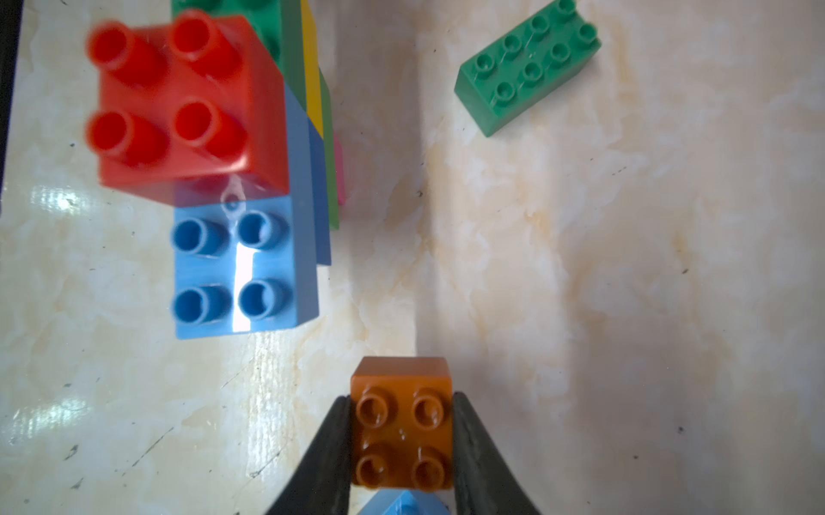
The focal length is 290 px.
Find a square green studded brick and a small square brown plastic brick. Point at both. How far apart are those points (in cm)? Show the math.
Square green studded brick: pixel (542, 52), depth ≈ 14.1 cm
Small square brown plastic brick: pixel (402, 389), depth ≈ 9.0 cm
Gap in the image plane ≈ 14.7 cm
Depth gap = 14.1 - 9.0 = 5.1 cm
Total distance = √(gap in the image plane² + depth gap²) = √(14.7² + 5.1²) = 15.6 cm
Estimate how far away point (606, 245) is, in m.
0.151
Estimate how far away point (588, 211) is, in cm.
15.2
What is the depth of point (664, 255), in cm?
15.0
